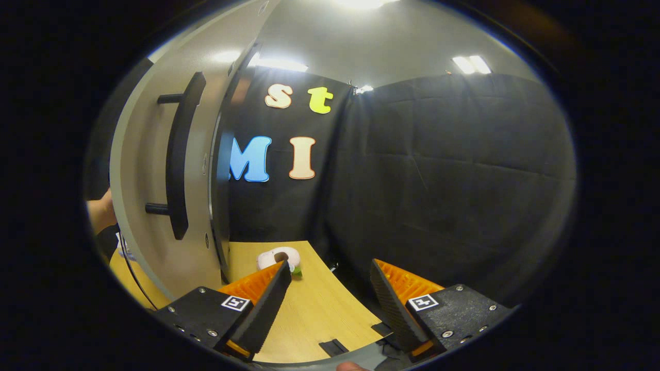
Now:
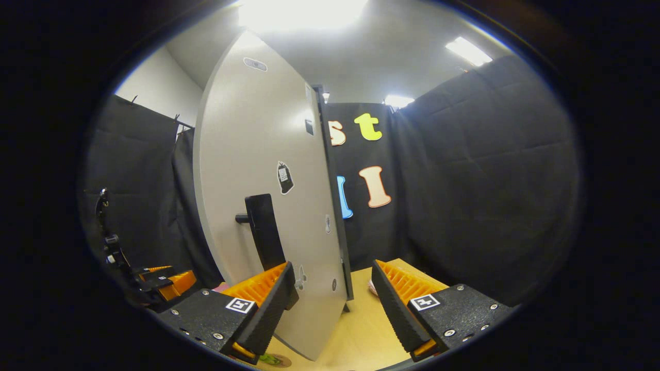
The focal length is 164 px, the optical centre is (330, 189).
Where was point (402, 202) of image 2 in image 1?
[327, 182]
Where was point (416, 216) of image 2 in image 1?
[337, 201]
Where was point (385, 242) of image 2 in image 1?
[298, 220]
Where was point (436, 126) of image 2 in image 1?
[390, 114]
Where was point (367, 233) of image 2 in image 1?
[280, 203]
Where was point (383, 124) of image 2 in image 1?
[337, 101]
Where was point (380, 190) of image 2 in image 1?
[305, 163]
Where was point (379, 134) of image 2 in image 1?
[328, 109]
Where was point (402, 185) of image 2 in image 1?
[332, 164]
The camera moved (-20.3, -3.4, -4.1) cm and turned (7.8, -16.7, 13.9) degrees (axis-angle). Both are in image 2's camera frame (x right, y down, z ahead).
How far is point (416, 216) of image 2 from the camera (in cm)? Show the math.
Match in image 1: (337, 201)
Lens distortion: too large to triangulate
Depth ≈ 91.8 cm
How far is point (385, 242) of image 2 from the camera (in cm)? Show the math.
Match in image 1: (298, 220)
Lens distortion: too large to triangulate
Depth ≈ 88.4 cm
